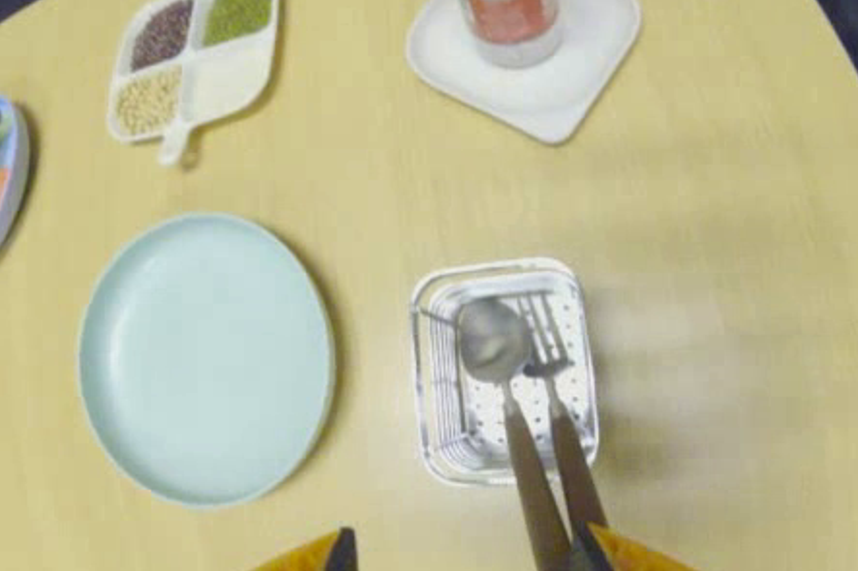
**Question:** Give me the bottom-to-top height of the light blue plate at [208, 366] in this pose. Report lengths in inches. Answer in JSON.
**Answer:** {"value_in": 0.6}

